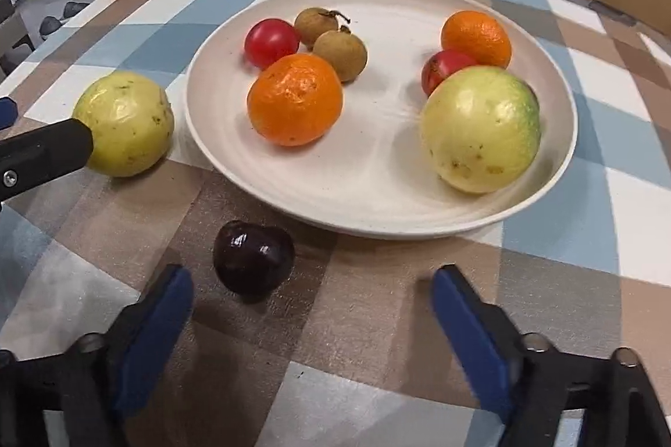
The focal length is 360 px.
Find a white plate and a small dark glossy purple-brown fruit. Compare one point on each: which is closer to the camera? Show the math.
White plate: at (367, 179), depth ≈ 15.0 cm
Small dark glossy purple-brown fruit: at (253, 258), depth ≈ 11.1 cm
Comparison: 11.1 < 15.0
Closer: small dark glossy purple-brown fruit
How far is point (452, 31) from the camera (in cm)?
16.7
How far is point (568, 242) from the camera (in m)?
0.125
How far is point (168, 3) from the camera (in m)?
0.297
